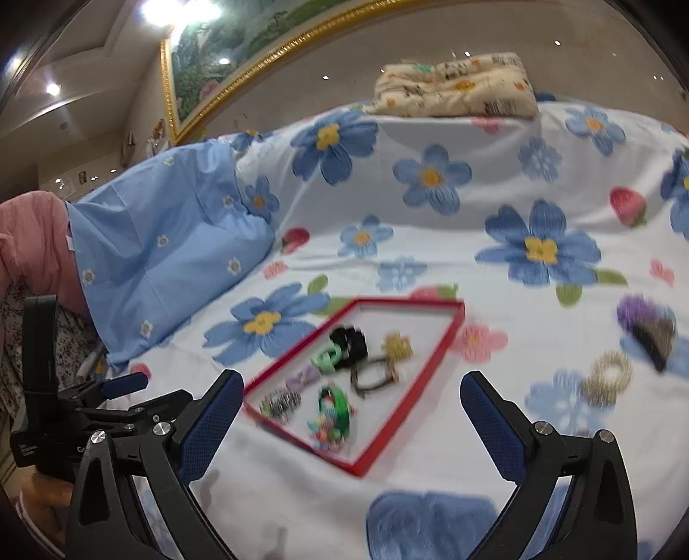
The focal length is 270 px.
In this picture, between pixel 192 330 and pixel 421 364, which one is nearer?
pixel 421 364

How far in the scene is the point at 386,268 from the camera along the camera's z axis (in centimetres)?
58.3

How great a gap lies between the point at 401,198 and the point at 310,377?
1.526ft

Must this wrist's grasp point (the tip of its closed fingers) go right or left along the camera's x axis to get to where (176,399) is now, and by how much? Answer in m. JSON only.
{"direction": "left", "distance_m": 0.125}

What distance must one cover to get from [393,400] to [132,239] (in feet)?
2.804

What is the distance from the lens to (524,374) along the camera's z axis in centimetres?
24.7

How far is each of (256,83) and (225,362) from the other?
3.887 ft

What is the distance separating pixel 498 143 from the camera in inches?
18.28

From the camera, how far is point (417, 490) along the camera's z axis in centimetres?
17.0

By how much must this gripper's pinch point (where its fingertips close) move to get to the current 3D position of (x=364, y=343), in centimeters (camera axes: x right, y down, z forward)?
(2.1, 3.5, 26.2)

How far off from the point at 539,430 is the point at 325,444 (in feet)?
0.739

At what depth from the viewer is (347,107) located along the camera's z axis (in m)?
0.670

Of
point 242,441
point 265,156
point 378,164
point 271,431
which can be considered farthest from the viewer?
point 265,156

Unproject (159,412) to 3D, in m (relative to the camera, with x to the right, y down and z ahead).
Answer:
(-0.129, 0.079, 0.132)

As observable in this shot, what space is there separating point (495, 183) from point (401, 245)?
0.891 ft

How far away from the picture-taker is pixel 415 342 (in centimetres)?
36.9

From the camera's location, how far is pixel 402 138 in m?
0.550

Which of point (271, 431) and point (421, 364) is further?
point (421, 364)

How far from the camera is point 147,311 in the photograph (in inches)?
21.58

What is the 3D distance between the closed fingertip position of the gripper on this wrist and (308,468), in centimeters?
13.2

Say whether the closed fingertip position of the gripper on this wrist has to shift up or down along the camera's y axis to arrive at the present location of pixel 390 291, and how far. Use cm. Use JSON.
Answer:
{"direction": "up", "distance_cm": 4.5}

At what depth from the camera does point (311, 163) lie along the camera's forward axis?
67.4cm

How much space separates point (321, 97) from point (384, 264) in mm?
719

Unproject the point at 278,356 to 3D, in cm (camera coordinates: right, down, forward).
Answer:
(-11.9, 10.0, 42.2)

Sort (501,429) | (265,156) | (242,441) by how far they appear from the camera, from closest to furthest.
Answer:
(501,429) → (242,441) → (265,156)

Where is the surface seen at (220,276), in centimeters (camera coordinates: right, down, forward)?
(-37.3, -5.5, 70.0)

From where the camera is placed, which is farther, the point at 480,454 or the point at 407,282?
the point at 407,282
